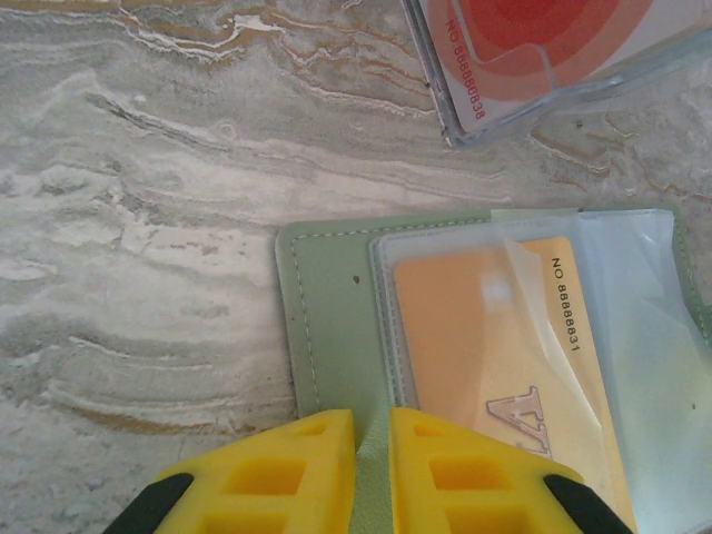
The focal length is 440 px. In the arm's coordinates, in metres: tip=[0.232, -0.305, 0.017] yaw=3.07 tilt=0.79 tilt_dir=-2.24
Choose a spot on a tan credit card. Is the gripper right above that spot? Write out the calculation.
Tan credit card: pixel (478, 335)
Spot straight below the gripper: (363, 430)
Offset right in the picture ≈ 0.028 m
Offset up in the picture ≈ 0.020 m
Picture right, in the arm's axes = (cos(yaw), sin(yaw)) = (cos(3.07), sin(3.07)) = (-0.997, 0.072)
Picture up, in the arm's axes = (-sin(yaw), cos(yaw)) = (-0.072, -0.997)
Move = offset right × picture right + offset up × picture up = 0.028 × (-0.997, 0.072) + 0.020 × (-0.072, -0.997) = (-0.029, -0.018) m
New position = tip + move = (0.232, -0.305) + (-0.029, -0.018) = (0.203, -0.323) m
Length of the move = √((-0.029)² + (-0.018)²) = 0.034 m
Lined up (within 0.02 m)? 0.034 ≥ 0.02, so no
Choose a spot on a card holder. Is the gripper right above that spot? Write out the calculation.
Card holder: pixel (328, 300)
Spot straight below the gripper: (363, 430)
Offset right in the picture ≈ -0.007 m
Offset up in the picture ≈ 0.029 m
Picture right, in the arm's axes = (cos(yaw), sin(yaw)) = (cos(3.07), sin(3.07)) = (-0.997, 0.072)
Picture up, in the arm's axes = (-sin(yaw), cos(yaw)) = (-0.072, -0.997)
Move = offset right × picture right + offset up × picture up = -0.007 × (-0.997, 0.072) + 0.029 × (-0.072, -0.997) = (0.005, -0.029) m
New position = tip + move = (0.232, -0.305) + (0.005, -0.029) = (0.237, -0.334) m
Length of the move = √(0.005² + (-0.029)²) = 0.029 m
Lined up (within 0.02 m)? 0.029 ≥ 0.02, so no
